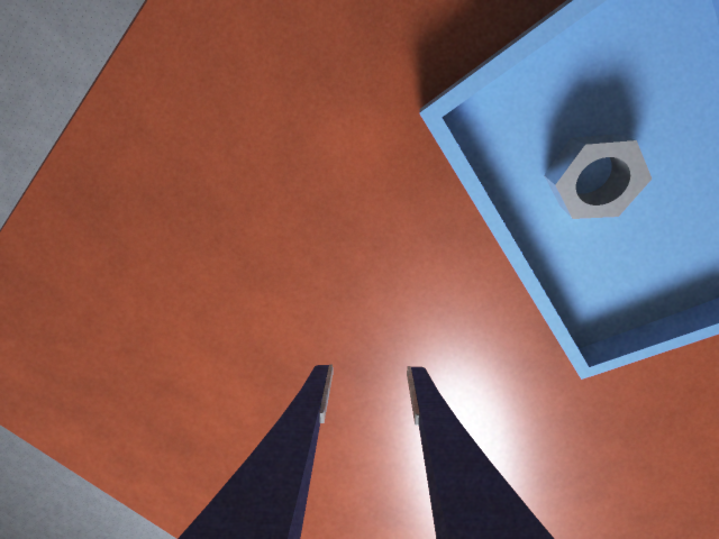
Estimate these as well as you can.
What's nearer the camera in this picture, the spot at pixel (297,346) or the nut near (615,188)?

The nut near (615,188)

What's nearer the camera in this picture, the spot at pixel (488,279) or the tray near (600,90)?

The tray near (600,90)

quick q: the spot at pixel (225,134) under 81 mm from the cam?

No

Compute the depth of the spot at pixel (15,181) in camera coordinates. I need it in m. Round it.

About 1.02 m

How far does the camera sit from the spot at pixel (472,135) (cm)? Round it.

About 17 cm

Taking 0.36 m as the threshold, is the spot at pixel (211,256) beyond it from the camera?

No

